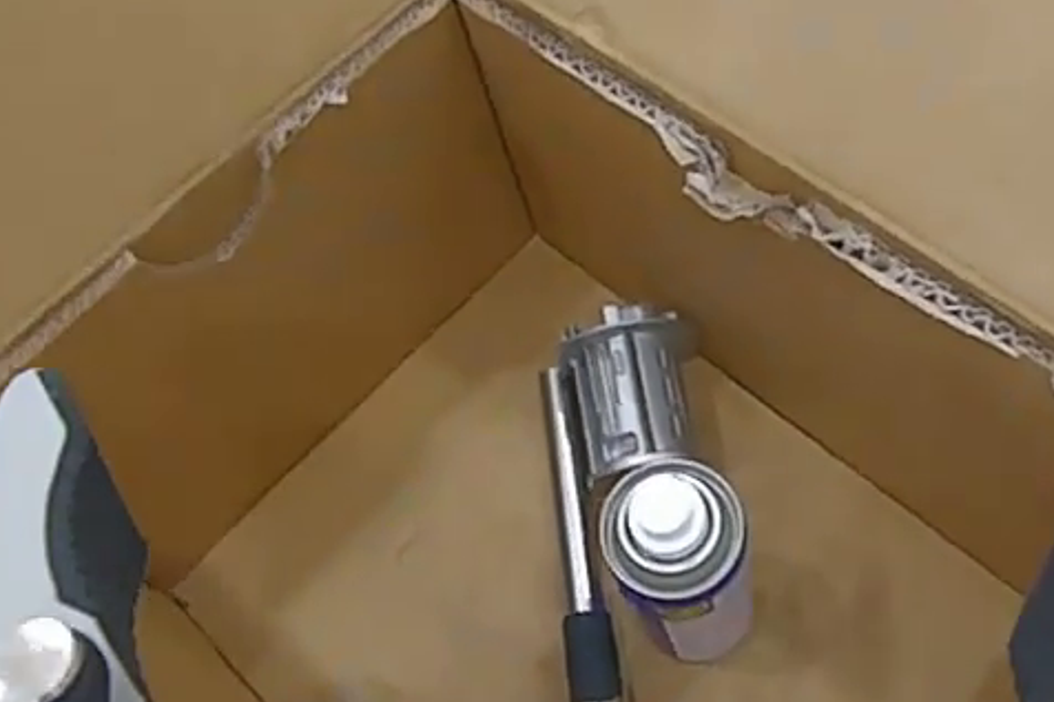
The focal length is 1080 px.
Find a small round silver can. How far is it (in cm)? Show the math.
Pixel: (676, 532)
Endpoints: (607, 564), (746, 556)
Size in the image = √((746 − 607)² + (564 − 556)²) = 139 px
True size ≈ 3.9 cm
Distance from the camera = focal length × true size ÷ size in the image = 1080 × 3.9 ÷ 139 = 30.3 cm
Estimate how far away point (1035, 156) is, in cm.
27.6
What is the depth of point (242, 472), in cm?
42.3
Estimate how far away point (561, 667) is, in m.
0.40
